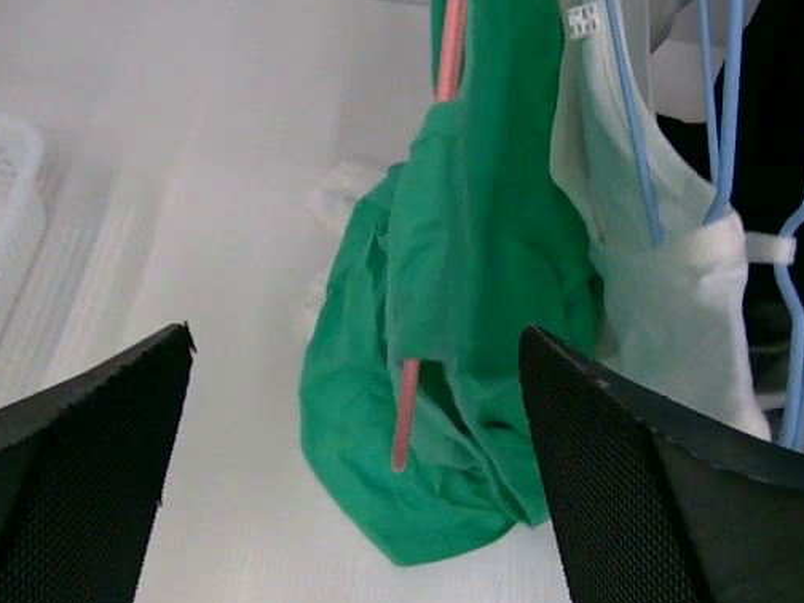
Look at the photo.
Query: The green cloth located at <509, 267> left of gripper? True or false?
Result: False
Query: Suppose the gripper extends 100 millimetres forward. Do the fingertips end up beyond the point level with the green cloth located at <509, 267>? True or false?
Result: False
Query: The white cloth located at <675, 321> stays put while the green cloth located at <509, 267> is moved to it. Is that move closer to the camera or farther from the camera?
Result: closer
